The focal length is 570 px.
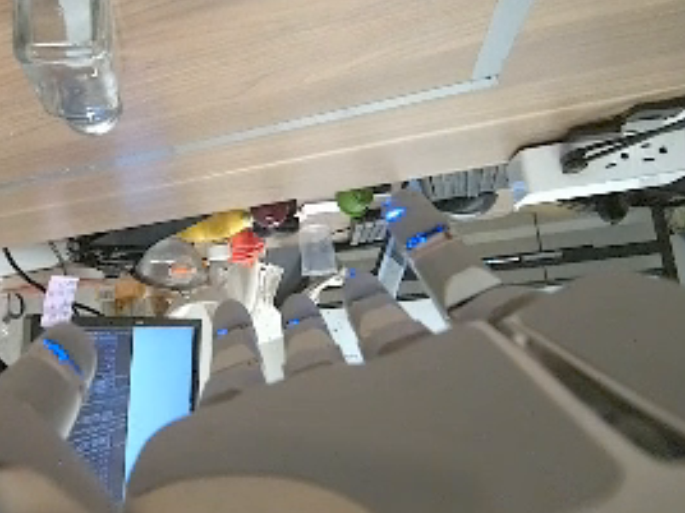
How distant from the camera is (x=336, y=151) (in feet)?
1.759

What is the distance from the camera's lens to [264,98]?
0.379 metres

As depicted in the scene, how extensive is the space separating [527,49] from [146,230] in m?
0.638

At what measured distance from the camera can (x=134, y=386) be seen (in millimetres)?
1106

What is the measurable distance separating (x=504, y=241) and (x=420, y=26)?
7.300ft

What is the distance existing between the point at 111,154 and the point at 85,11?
244 mm

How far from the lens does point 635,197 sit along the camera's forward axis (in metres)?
1.587

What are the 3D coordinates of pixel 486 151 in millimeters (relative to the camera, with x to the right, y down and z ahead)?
(136, -100, 634)

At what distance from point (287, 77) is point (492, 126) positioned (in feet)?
0.808

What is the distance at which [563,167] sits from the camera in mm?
620

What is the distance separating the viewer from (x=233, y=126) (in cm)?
42.0

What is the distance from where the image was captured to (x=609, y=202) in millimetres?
1494

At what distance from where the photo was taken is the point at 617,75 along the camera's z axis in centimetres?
46.8

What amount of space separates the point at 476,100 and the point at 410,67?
0.101 m

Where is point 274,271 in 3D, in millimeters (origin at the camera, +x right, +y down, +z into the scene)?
(-216, 42, 1721)

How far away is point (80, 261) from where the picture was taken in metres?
0.963

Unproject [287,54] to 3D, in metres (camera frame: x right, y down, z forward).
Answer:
(-0.033, -0.108, 0.326)
